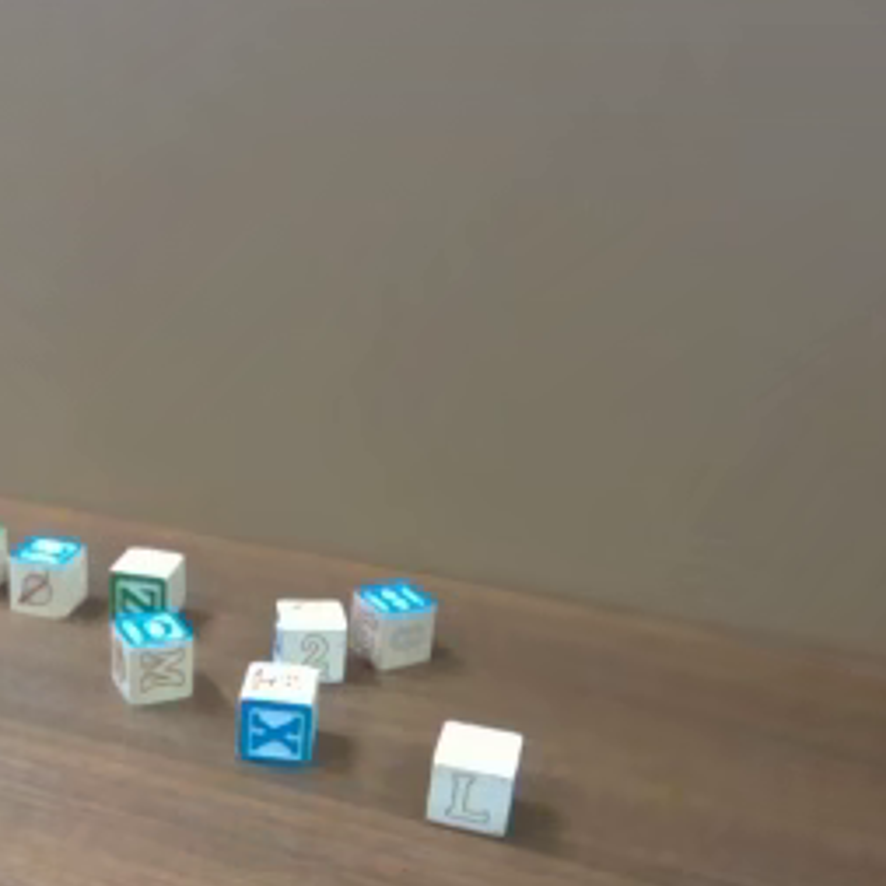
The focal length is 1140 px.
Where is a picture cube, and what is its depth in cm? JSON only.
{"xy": [474, 761], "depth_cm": 42.4}
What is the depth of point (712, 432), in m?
0.57
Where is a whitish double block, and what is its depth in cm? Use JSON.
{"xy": [155, 642], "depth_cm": 49.2}
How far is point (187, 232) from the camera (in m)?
0.62
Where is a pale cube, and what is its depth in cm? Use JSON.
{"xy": [309, 621], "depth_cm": 52.3}
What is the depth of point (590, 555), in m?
0.61
